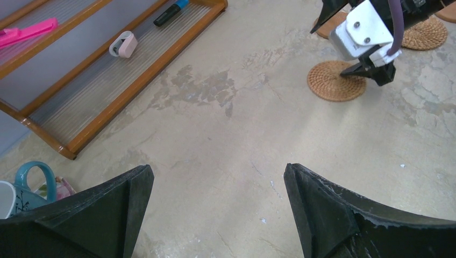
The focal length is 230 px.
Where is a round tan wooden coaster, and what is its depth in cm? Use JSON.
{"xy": [337, 88], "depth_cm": 40.5}
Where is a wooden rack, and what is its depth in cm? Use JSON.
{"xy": [71, 111], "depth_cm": 46.8}
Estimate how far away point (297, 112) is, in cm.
39.4
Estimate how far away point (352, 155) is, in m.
0.341
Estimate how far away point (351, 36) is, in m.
0.243
